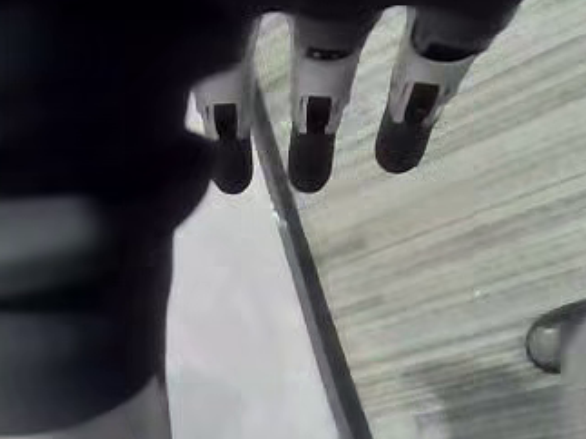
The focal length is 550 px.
point (x=222, y=327) depth from viewpoint ... 51 cm
point (x=325, y=106) depth from viewpoint ... 16 cm
point (x=127, y=349) depth from viewpoint ... 6 cm
point (x=429, y=51) depth from viewpoint ... 13 cm
point (x=158, y=318) depth from viewpoint ... 7 cm
